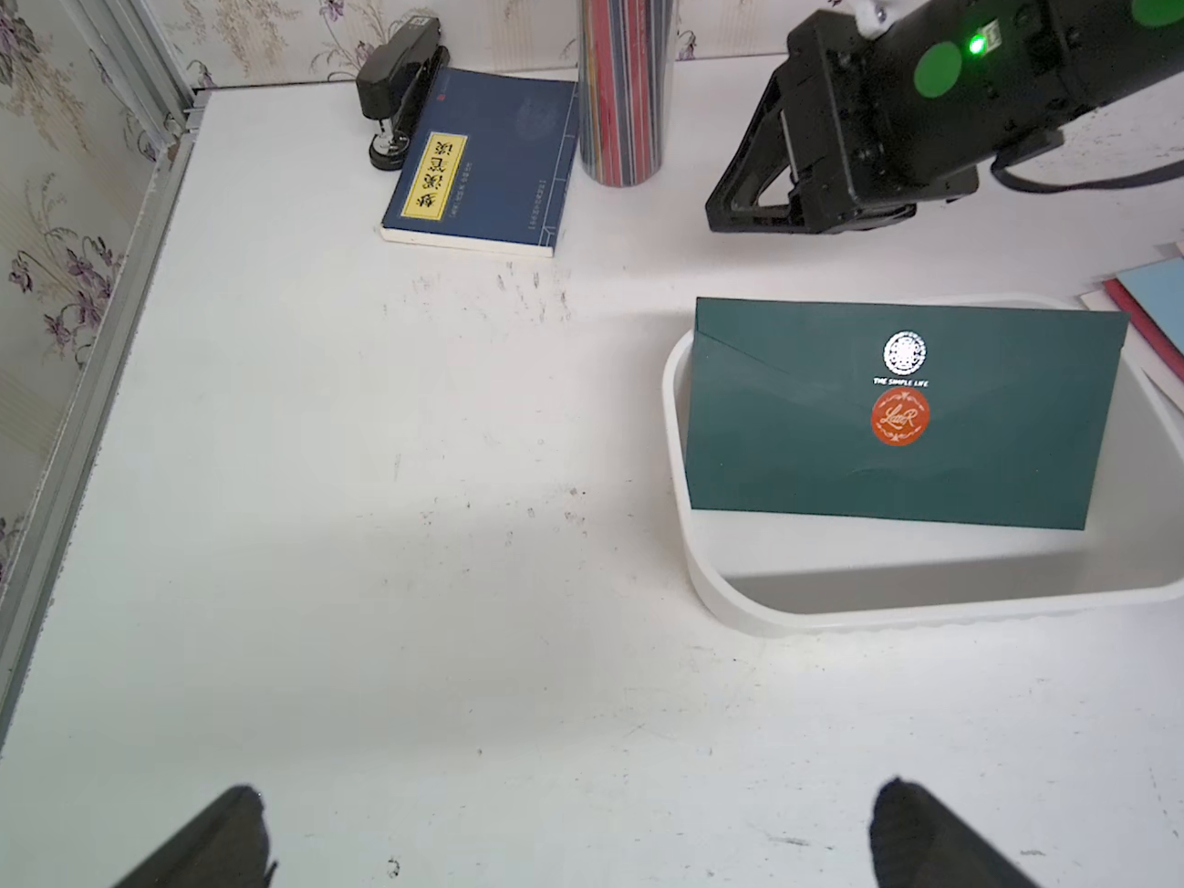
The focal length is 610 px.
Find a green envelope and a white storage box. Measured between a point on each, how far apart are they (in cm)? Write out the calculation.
Green envelope: at (918, 412), depth: about 30.8 cm
White storage box: at (784, 572), depth: about 33.3 cm
Difference across the image: about 9.8 cm
Depth difference = 33.3 - 30.8 = 2.5 cm
Total distance = sqrt(difference across the image^2 + depth difference^2) = sqrt(9.8^2 + 2.5^2) = 10.1 cm
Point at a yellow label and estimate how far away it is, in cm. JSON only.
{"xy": [443, 150], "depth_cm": 48.3}
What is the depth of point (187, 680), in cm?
31.7
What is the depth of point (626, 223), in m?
0.456
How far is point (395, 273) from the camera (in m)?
0.439
